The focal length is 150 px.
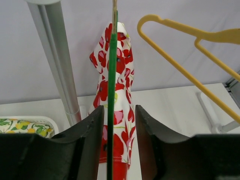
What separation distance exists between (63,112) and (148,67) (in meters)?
0.389

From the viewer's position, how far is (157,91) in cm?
68.4

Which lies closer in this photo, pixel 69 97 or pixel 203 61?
pixel 69 97

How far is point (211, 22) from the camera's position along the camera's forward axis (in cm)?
44.3

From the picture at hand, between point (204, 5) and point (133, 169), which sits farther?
point (133, 169)

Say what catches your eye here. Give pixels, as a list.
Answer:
- green hanger (111, 94)

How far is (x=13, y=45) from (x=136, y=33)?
33.9 cm

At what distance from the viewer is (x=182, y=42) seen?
1.610 feet

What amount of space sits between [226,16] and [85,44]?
0.431m

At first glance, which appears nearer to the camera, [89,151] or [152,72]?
[89,151]

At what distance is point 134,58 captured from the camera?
20.23 inches

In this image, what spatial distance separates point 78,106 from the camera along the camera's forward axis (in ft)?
0.678

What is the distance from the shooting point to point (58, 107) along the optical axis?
1.995 feet

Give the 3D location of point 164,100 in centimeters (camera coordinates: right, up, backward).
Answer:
(20.4, -4.3, -66.1)

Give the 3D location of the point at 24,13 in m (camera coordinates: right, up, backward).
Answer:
(-0.215, 0.176, -0.332)

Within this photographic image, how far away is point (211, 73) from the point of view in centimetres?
68.2

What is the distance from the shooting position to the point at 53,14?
95 mm

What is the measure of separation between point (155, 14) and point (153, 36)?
0.072 meters
